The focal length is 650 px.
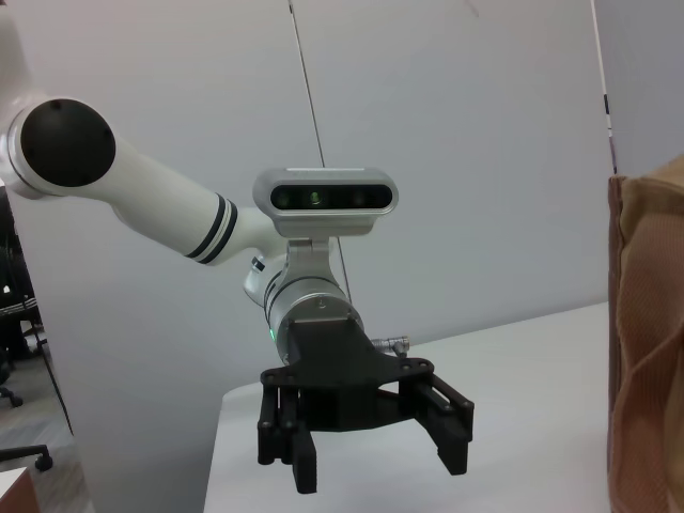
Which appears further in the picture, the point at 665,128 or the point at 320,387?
the point at 665,128

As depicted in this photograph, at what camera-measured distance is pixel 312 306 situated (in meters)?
0.45

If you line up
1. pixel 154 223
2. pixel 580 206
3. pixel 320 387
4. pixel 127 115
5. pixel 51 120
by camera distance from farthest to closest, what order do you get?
pixel 580 206, pixel 127 115, pixel 154 223, pixel 51 120, pixel 320 387

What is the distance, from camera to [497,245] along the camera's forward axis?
36.34 inches

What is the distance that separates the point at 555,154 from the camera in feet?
3.01

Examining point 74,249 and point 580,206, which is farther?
point 580,206

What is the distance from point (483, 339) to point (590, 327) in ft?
0.45

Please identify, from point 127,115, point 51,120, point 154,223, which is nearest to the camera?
point 51,120

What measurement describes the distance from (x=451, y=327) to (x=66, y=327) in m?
0.52

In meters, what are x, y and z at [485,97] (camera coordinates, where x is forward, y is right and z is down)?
(0.889, 0.187, -0.219)

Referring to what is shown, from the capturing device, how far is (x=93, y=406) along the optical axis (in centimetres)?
85.5

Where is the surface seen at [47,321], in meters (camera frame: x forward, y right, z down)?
(0.830, -0.383, 0.080)

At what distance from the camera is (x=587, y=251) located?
94.6 cm

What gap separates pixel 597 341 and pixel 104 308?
62.2cm

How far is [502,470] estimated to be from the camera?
0.54 m

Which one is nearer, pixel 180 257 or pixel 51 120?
pixel 51 120

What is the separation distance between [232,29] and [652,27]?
1.704 ft

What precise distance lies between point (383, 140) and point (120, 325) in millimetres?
423

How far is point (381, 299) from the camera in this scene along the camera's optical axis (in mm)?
905

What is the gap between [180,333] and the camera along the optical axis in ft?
2.82

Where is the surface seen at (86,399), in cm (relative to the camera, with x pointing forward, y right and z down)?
(85.2, -34.3, 18.4)

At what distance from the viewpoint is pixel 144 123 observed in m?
0.82

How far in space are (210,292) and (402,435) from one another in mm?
347
